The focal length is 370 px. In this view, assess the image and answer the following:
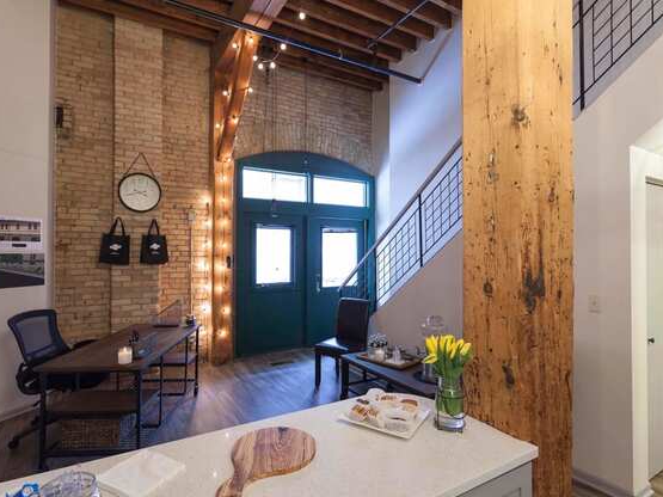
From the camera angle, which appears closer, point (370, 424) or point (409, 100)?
point (370, 424)

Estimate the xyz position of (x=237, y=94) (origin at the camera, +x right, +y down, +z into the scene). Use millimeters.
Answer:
(-1173, -1899, 4536)

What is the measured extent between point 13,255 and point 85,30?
2.85 metres

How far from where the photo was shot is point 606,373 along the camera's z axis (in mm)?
2460

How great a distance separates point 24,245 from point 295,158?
3.68 m

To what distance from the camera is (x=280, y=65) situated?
227 inches

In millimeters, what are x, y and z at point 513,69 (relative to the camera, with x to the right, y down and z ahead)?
(640, -632, 1334)

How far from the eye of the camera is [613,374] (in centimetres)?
242

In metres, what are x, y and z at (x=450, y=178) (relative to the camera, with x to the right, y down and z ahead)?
(1.50, -0.88, 4.72)

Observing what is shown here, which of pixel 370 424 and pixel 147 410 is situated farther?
pixel 147 410

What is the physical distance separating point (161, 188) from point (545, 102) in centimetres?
455

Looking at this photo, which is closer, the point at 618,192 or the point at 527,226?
the point at 527,226

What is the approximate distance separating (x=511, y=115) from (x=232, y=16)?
4.09 metres

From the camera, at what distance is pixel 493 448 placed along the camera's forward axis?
126cm

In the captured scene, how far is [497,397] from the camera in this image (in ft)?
4.53

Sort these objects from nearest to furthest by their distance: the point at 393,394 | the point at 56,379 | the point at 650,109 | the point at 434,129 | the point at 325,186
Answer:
the point at 393,394 < the point at 650,109 < the point at 56,379 < the point at 434,129 < the point at 325,186

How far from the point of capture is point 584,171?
2.57 meters

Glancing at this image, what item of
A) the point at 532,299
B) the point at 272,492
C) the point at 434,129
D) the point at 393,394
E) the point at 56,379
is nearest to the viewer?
the point at 272,492

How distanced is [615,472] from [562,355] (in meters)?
1.79

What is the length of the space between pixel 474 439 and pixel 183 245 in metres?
4.46

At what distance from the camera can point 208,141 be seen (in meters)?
5.16

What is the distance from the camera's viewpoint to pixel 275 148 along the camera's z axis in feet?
18.7

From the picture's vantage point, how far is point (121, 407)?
2.57 meters
